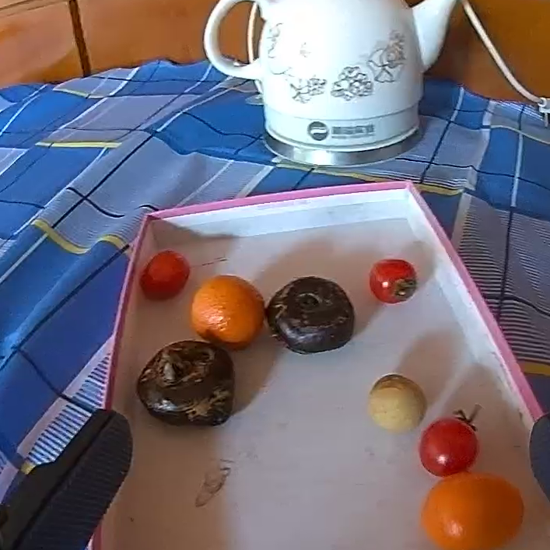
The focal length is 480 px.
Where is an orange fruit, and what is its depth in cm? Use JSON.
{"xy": [227, 307], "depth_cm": 23.6}
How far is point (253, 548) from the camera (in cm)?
17.2
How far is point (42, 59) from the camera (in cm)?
71.6
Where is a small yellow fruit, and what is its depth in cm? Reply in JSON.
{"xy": [396, 402], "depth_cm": 20.1}
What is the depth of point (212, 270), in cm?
30.5
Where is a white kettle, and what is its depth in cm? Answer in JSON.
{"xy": [340, 65], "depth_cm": 35.6}
